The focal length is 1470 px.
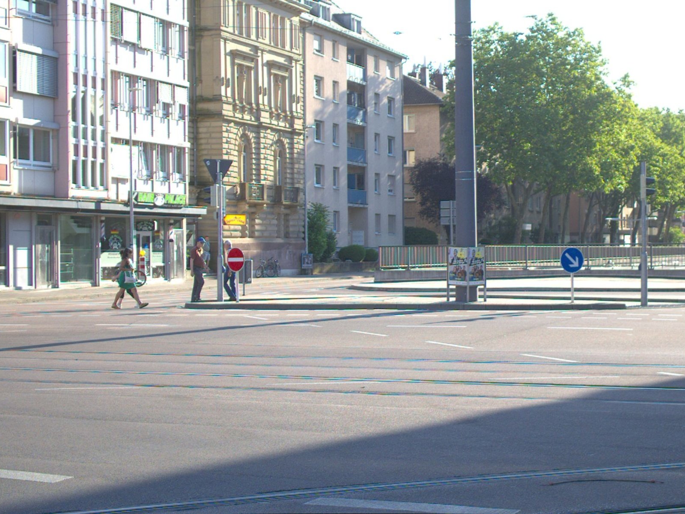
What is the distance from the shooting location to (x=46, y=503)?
28.6 feet

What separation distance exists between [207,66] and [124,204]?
53.6ft

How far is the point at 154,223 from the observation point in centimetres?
6771

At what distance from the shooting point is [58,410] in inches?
517

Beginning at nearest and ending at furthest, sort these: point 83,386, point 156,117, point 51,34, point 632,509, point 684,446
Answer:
point 632,509
point 684,446
point 83,386
point 51,34
point 156,117

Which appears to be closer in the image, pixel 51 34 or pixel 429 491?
pixel 429 491

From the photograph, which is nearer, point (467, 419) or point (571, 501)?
point (571, 501)

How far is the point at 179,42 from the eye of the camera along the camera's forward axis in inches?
2787

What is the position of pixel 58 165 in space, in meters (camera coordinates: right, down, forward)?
(-11.77, -3.75, 60.78)

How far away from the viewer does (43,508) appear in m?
8.54

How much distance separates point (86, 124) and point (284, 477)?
175ft

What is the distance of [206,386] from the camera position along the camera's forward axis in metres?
16.2

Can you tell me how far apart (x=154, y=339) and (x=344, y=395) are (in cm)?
923

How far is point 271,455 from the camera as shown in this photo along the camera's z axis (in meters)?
10.6

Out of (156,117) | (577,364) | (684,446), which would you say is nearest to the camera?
(684,446)

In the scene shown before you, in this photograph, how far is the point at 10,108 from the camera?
185 ft

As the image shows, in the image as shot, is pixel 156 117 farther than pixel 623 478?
Yes

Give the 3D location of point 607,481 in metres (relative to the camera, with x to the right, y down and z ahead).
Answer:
(1.73, 1.45, 9.56)

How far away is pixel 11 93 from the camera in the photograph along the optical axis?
5671cm

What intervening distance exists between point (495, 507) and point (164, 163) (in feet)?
202

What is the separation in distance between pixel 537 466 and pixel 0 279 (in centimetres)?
4893

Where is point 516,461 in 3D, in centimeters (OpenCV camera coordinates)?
(123, 144, 1040)

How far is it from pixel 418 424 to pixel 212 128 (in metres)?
66.0
